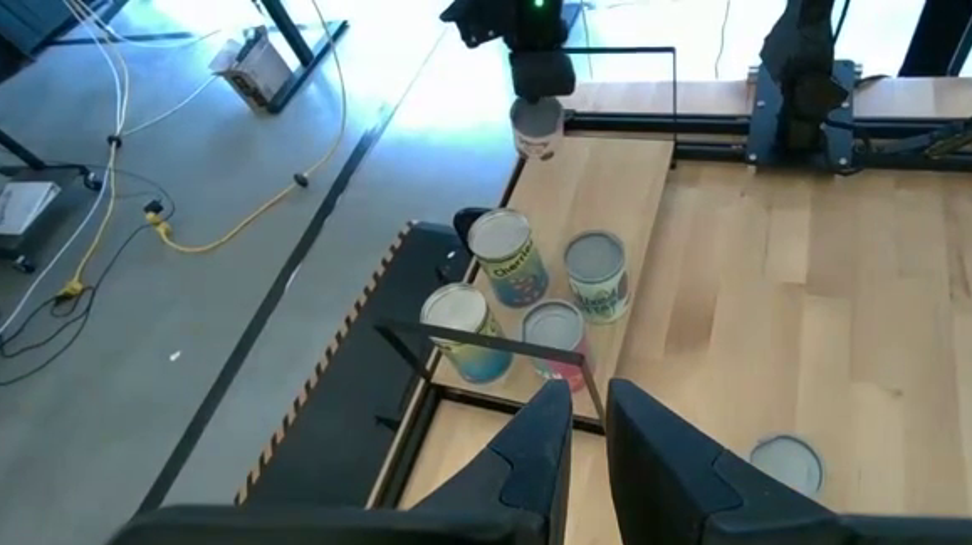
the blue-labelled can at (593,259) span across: 0.057 m
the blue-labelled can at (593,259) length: 0.097 m
